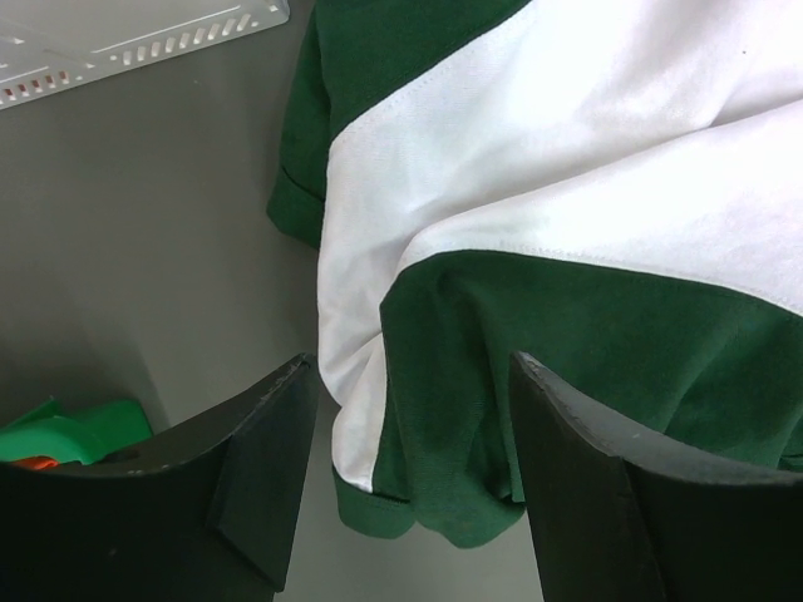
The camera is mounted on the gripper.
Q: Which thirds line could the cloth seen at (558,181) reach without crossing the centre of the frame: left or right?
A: Right
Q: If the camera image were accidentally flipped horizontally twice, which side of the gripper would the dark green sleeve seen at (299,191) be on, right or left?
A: Left
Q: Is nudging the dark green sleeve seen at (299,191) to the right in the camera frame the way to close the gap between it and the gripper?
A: Yes
